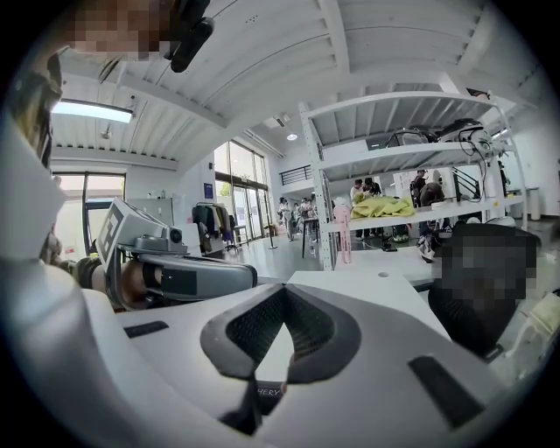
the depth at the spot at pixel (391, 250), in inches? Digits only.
42.5
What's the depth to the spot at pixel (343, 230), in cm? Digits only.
80.6
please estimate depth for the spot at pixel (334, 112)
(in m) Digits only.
0.803
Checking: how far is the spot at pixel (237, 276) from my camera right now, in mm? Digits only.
87
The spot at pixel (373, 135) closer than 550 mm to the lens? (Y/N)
N.
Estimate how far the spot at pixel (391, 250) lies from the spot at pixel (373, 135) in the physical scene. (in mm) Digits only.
1233
